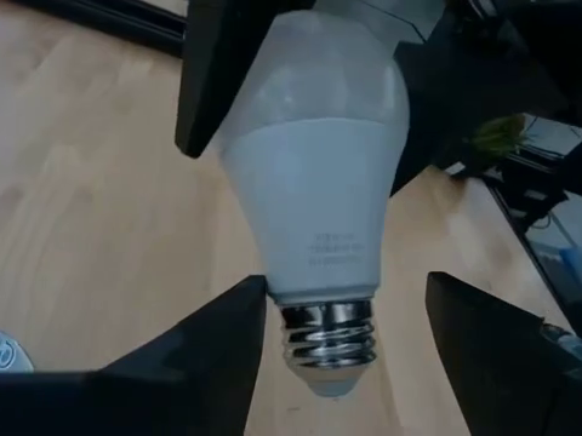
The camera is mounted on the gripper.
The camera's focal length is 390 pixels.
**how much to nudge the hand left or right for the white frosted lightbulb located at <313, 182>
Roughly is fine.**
Left by 0.01 m

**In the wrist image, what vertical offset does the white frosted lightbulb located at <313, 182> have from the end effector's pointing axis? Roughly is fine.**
Up by 0.03 m

